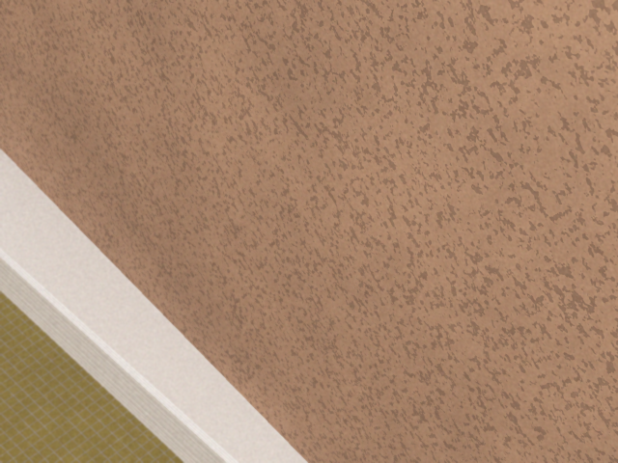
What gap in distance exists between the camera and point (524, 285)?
0.775 feet

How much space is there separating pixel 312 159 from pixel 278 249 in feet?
0.15

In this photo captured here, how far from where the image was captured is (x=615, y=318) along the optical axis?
0.716 ft

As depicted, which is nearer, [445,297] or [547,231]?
[547,231]

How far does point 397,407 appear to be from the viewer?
0.31 m

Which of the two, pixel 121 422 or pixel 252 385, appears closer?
pixel 252 385

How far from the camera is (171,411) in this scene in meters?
0.40

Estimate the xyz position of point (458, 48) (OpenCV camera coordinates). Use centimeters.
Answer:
(2.8, -3.5, 21.9)

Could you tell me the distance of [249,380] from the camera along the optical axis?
0.39 m

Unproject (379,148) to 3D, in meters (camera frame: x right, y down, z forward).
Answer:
(0.016, -0.018, 0.256)

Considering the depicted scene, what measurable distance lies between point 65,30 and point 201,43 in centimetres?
8.9

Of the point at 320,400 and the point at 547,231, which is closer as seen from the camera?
the point at 547,231

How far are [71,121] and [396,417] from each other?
0.17 meters

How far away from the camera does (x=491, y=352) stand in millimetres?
258

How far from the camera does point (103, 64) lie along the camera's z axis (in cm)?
36.0

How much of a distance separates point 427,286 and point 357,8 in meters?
0.07

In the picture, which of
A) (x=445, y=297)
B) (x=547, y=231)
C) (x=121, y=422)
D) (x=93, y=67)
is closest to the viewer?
(x=547, y=231)

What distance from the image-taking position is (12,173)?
0.48 m

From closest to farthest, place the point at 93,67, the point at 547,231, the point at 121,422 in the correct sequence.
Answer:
the point at 547,231 < the point at 93,67 < the point at 121,422

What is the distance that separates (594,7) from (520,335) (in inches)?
3.27

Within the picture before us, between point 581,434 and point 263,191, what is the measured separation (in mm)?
111

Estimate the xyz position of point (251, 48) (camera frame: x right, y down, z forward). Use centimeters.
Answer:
(-1.4, -4.5, 28.2)

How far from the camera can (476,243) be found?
9.58 inches
